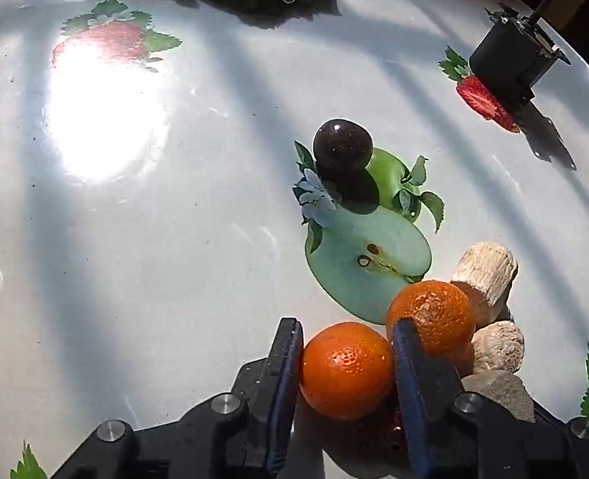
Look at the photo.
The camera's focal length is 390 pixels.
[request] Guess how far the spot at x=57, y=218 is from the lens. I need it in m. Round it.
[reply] 0.13 meters
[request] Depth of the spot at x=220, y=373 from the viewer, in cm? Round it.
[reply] 12 centimeters
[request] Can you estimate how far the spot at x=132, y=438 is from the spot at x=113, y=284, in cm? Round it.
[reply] 6 centimeters
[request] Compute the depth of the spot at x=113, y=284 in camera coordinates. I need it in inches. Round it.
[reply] 5 inches
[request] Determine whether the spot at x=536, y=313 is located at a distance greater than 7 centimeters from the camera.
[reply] Yes
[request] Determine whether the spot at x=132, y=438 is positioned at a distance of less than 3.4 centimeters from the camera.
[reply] No
